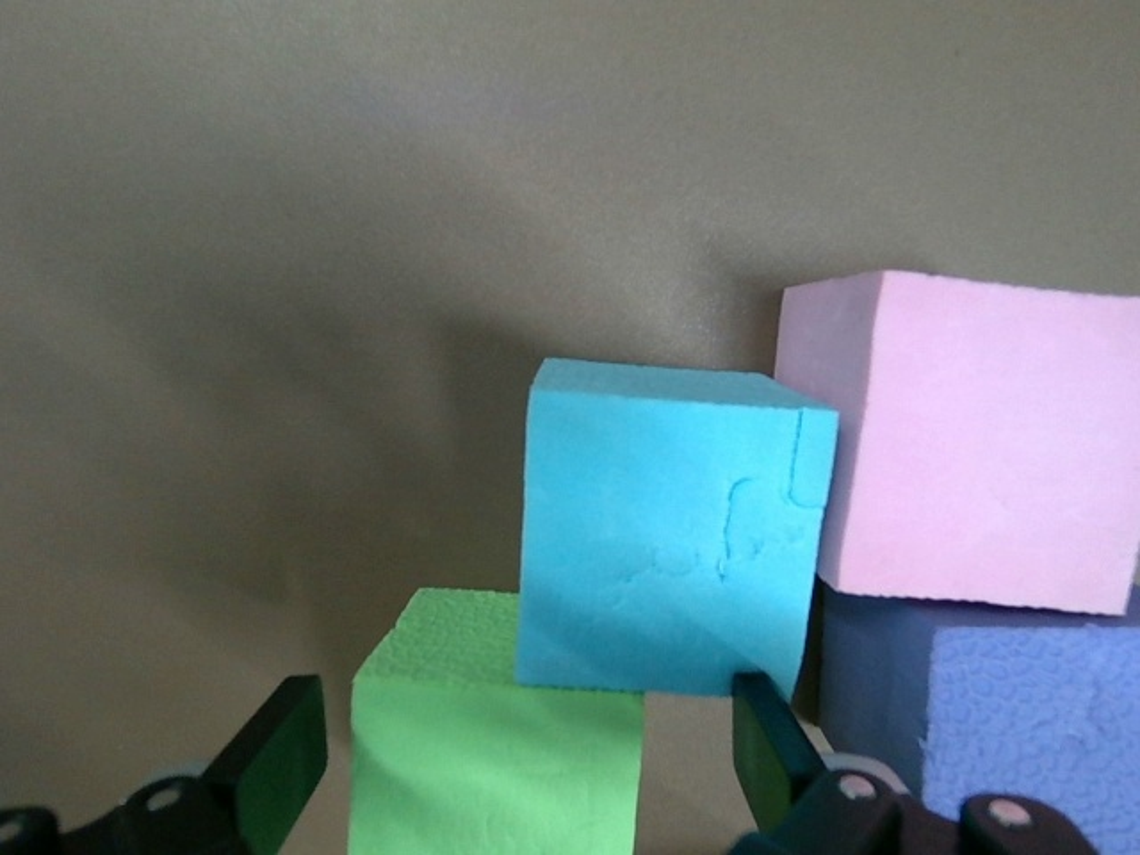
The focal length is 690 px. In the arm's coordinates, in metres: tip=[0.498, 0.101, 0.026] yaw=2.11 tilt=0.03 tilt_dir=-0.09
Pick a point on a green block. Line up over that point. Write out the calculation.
Green block: at (472, 761)
Spot straight below the gripper: (528, 681)
Offset right in the image: about -0.009 m
Offset up in the image: about -0.004 m
Image right, in the arm's axes = (cos(yaw), sin(yaw)) = (cos(2.11), sin(2.11)) = (-0.513, 0.858)
Image up, in the arm's axes = (-sin(yaw), cos(yaw)) = (-0.858, -0.513)
Move = offset right * image right + offset up * image up = -0.009 * (-0.513, 0.858) + (-0.004) * (-0.858, -0.513) = (0.008, -0.006) m
Target = tip + move = (0.498, 0.101) + (0.008, -0.006) = (0.506, 0.095) m
Distance to move = sqrt(0.008^2 + (-0.006)^2) = 0.010 m
Lined up to begin with (within 0.02 m)? 0.010 < 0.02, so yes
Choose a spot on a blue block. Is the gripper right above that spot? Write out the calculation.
Blue block: at (679, 481)
Spot straight below the gripper: (528, 681)
Offset right in the image: about 0.032 m
Offset up in the image: about 0.053 m
Image right, in the arm's axes = (cos(yaw), sin(yaw)) = (cos(2.11), sin(2.11)) = (-0.513, 0.858)
Image up, in the arm's axes = (-sin(yaw), cos(yaw)) = (-0.858, -0.513)
Move = offset right * image right + offset up * image up = 0.032 * (-0.513, 0.858) + 0.053 * (-0.858, -0.513) = (-0.062, 0.000) m
Target = tip + move = (0.498, 0.101) + (-0.062, 0.000) = (0.436, 0.101) m
Distance to move = sqrt((-0.062)^2 + 0.000^2) = 0.062 m
Lined up (within 0.02 m)? 0.062 >= 0.02, so no
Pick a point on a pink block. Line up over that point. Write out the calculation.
Pink block: at (984, 396)
Spot straight below the gripper: (528, 681)
Offset right in the image: about 0.089 m
Offset up in the image: about 0.069 m
Image right, in the arm's axes = (cos(yaw), sin(yaw)) = (cos(2.11), sin(2.11)) = (-0.513, 0.858)
Image up, in the arm's axes = (-sin(yaw), cos(yaw)) = (-0.858, -0.513)
Move = offset right * image right + offset up * image up = 0.089 * (-0.513, 0.858) + 0.069 * (-0.858, -0.513) = (-0.105, 0.041) m
Target = tip + move = (0.498, 0.101) + (-0.105, 0.041) = (0.393, 0.142) m
Distance to move = sqrt((-0.105)^2 + 0.041^2) = 0.113 m
Lined up to begin with (within 0.02 m)? 0.113 >= 0.02, so no
